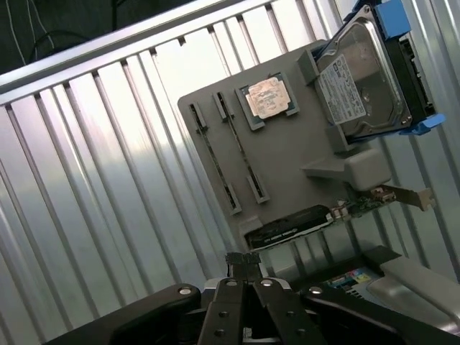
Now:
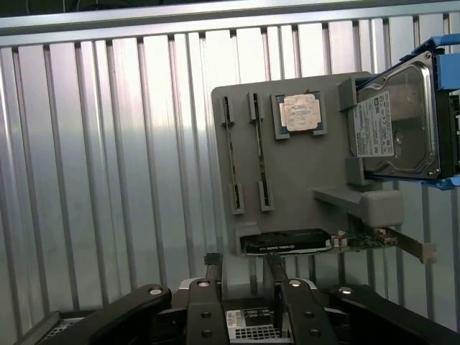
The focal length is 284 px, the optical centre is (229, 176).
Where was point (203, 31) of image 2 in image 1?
[153, 48]
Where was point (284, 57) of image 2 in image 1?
[237, 49]
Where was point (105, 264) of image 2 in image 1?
[124, 297]
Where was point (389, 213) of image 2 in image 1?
[375, 172]
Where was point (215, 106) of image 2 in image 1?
[185, 116]
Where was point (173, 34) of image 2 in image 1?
[125, 58]
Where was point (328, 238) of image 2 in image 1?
[328, 212]
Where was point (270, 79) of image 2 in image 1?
[230, 74]
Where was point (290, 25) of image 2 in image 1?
[234, 17]
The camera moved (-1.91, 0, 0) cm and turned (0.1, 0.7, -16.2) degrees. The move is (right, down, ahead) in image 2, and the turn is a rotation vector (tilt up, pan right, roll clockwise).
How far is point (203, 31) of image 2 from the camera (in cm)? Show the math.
Match in image 1: (153, 48)
Lens distortion: small
Corrected for the turn = (153, 48) rotated by (-0.1, -0.7, 16.2) degrees = (188, 32)
Parallax in x = 188 − 203 = -15 px
Pixels from centre = 188 − 229 = -41 px
Depth = (focal length × move right − pixels from centre × move ahead) ÷ parallax = (284 × (-1.91) − (-41) × 0) ÷ (-15) = (-542.44 − 0) ÷ (-15) = -542.44 ÷ (-15) = 36.2 cm
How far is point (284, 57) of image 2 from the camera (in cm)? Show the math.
Match in image 1: (237, 49)
Lens distortion: small
Corrected for the turn = (237, 49) rotated by (-0.1, -0.7, 16.2) degrees = (269, 56)
Parallax in x = 269 − 284 = -15 px
Pixels from centre = 269 − 229 = 40 px
Depth = (focal length × move right − pixels from centre × move ahead) ÷ parallax = (284 × (-1.91) − 40 × 0) ÷ (-15) = (-542.44 − 0) ÷ (-15) = -542.44 ÷ (-15) = 36.2 cm
